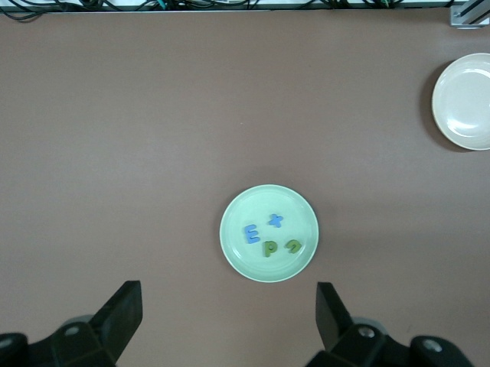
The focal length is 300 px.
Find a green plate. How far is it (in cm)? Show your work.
Location: (269, 223)
Edge pixels: (220, 233), (318, 233)
Span in the image = 318 - 220 = 98 px
Real span ~ 20.0 cm
Distance = focal length * real span / span in the image = 300 * 20.0 / 98 = 61.2 cm
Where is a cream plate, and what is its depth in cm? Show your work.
Location: (462, 91)
Edge pixels: (460, 58), (460, 146)
Span in the image = 146 - 58 = 88 px
Real span ~ 18.1 cm
Distance = focal length * real span / span in the image = 300 * 18.1 / 88 = 61.7 cm
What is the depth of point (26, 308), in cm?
62.3
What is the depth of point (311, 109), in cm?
62.8
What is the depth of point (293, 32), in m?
0.624
